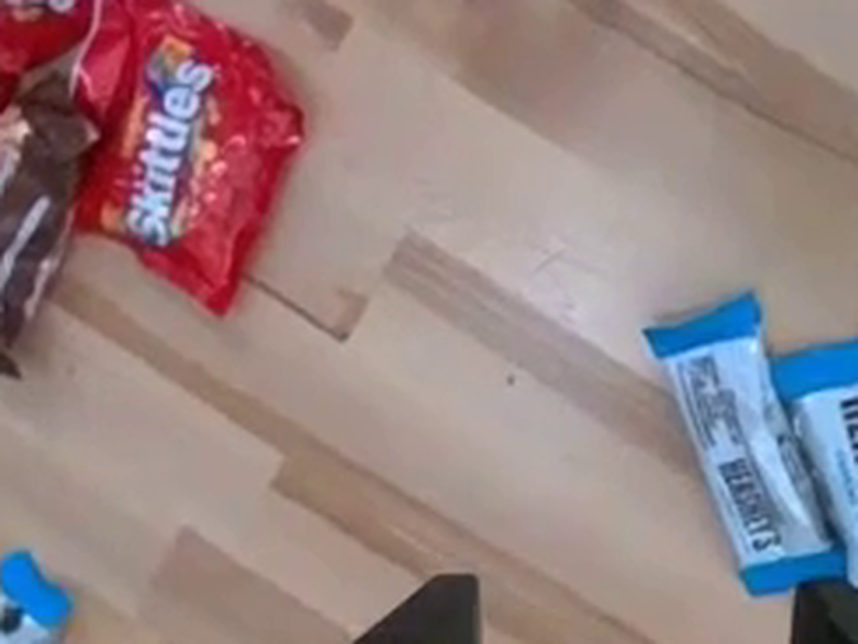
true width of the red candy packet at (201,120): 5.6 cm.
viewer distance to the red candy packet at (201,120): 34.2 cm.
